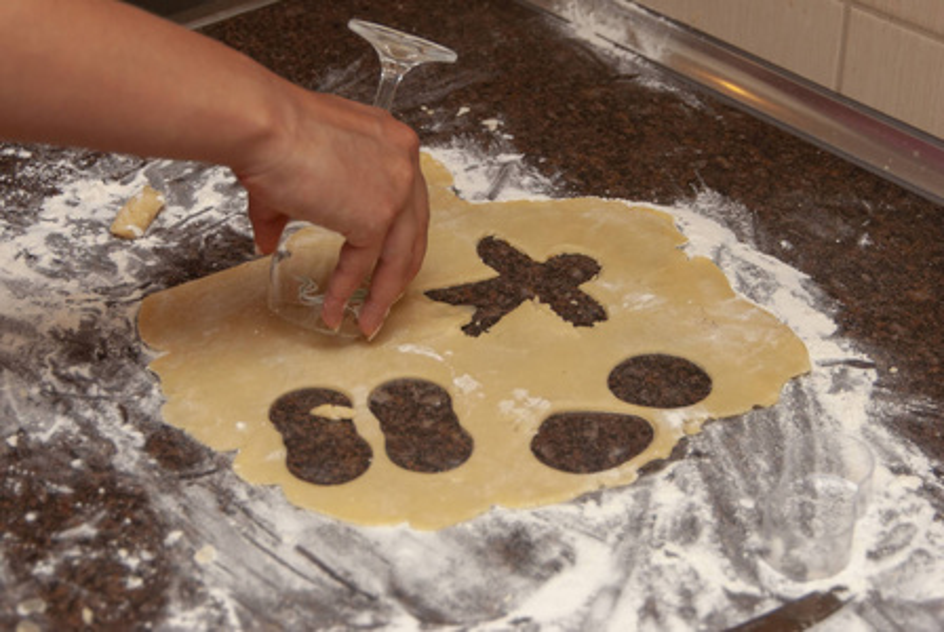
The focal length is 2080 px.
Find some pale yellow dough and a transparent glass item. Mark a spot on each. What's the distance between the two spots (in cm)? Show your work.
Pale yellow dough: pixel (475, 371), depth ≈ 124.1 cm
Transparent glass item: pixel (285, 260), depth ≈ 127.4 cm
Difference across the image ≈ 13.4 cm
Depth difference = 127.4 − 124.1 = 3.3 cm
Distance = √(difference across the image² + depth difference²) = √(13.4² + 3.3²) = 13.8 cm
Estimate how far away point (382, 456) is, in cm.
118.3
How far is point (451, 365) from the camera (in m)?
1.246
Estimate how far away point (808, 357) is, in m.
1.253
